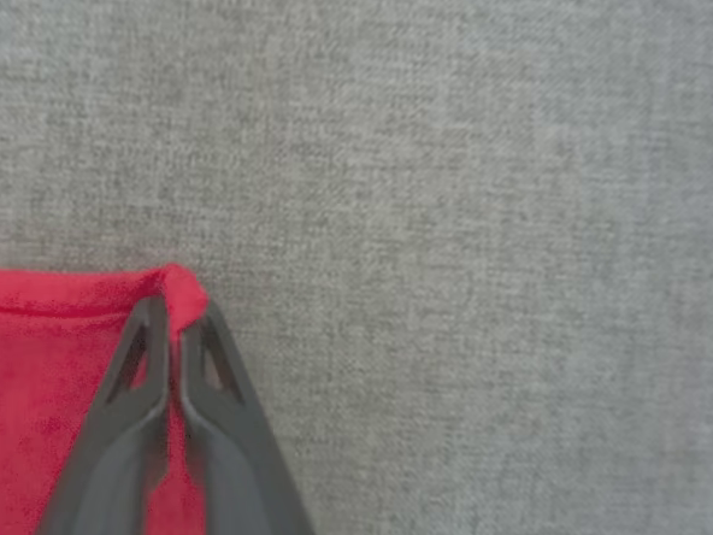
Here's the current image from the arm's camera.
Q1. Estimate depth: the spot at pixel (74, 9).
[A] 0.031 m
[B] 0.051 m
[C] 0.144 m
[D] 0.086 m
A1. D

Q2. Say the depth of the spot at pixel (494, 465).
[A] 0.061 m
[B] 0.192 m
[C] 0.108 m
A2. C

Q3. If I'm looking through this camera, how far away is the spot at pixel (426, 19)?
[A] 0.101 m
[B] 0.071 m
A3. A

